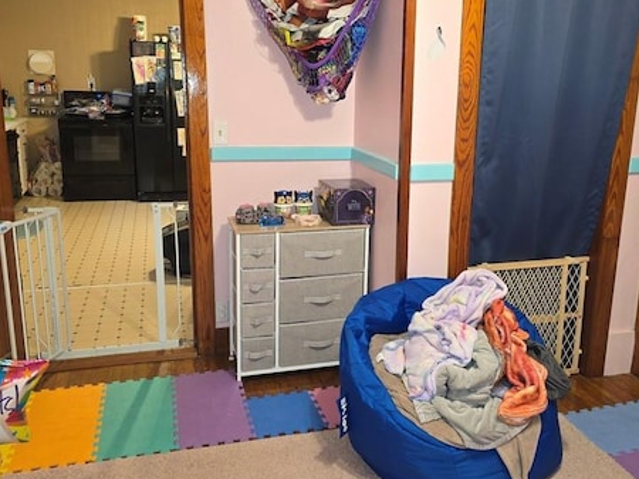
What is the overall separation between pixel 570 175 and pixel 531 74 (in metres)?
0.48

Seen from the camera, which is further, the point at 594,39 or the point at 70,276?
the point at 70,276

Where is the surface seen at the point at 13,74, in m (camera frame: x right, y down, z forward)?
(-3.44, -1.86, 6.96)

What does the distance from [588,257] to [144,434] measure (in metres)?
2.07

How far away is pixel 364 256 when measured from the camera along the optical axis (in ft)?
9.37

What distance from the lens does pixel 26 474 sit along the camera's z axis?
88.1 inches

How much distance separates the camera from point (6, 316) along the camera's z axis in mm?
2881

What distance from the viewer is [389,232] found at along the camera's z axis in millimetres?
2654

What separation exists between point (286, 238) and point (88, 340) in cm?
132

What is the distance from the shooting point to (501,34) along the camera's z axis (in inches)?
92.7

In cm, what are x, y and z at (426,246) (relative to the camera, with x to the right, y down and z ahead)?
(46, 3, 259)

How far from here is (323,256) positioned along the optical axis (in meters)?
2.81

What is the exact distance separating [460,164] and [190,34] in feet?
4.43

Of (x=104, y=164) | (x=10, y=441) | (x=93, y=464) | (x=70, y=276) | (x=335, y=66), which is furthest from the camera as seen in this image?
(x=104, y=164)

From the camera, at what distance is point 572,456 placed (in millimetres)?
2292

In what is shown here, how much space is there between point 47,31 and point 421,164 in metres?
5.98

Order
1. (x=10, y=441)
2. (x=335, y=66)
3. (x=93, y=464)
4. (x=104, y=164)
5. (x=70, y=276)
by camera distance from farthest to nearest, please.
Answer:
(x=104, y=164), (x=70, y=276), (x=335, y=66), (x=93, y=464), (x=10, y=441)

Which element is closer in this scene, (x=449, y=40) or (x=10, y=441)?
(x=10, y=441)

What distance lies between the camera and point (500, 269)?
8.88 ft

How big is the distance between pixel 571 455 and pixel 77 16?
679 cm

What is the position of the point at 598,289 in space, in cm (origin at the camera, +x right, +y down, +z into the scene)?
(129, 23, 280)

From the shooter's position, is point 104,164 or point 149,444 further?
point 104,164

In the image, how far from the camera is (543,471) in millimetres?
2114
